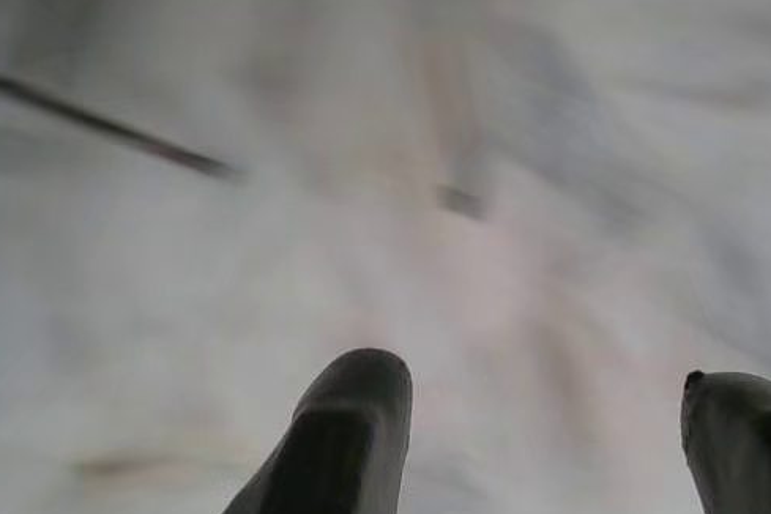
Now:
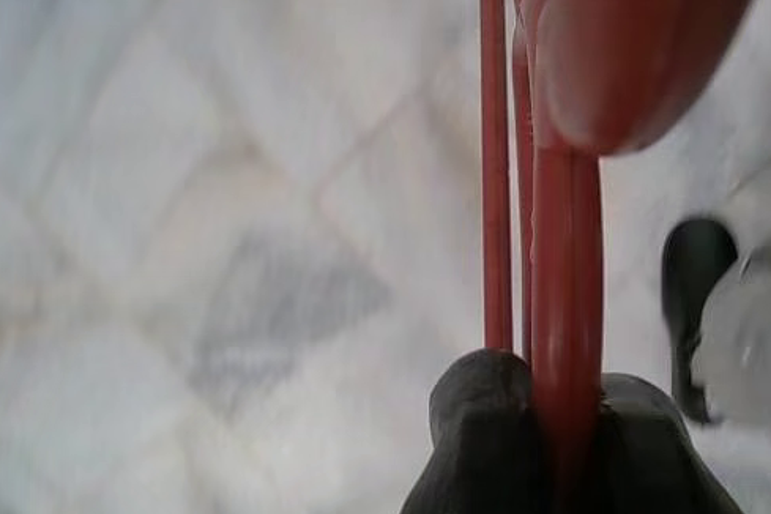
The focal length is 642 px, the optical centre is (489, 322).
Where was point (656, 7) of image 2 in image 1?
moved
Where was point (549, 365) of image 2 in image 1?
moved
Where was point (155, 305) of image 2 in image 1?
hidden
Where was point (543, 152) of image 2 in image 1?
moved
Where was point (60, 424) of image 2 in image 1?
out of view
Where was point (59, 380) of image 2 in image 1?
[181, 503]
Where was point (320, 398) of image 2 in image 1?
out of view
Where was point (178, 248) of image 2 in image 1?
hidden
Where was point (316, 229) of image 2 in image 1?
[427, 421]
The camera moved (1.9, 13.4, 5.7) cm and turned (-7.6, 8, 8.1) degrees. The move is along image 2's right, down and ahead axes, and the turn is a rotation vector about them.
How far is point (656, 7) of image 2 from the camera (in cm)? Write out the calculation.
Same point in image 1: it moved, so can't triangulate
Depth ~ 6.4 cm
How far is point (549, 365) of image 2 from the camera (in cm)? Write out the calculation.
Same point in image 1: it moved, so can't triangulate
Depth ~ 7.5 cm
